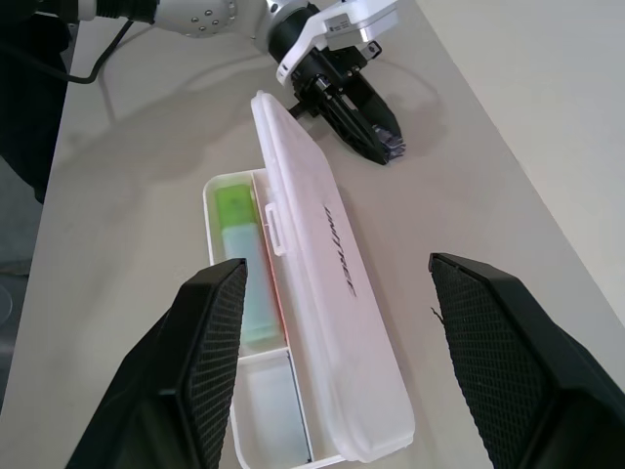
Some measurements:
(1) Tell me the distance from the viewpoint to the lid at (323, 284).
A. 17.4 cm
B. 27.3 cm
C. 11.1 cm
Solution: A
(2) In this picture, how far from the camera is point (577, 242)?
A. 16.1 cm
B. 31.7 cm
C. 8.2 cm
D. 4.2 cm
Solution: B
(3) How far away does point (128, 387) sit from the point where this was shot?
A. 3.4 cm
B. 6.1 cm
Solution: B
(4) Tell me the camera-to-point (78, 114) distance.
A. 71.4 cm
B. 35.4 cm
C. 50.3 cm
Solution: B
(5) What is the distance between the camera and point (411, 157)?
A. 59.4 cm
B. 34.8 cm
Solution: B
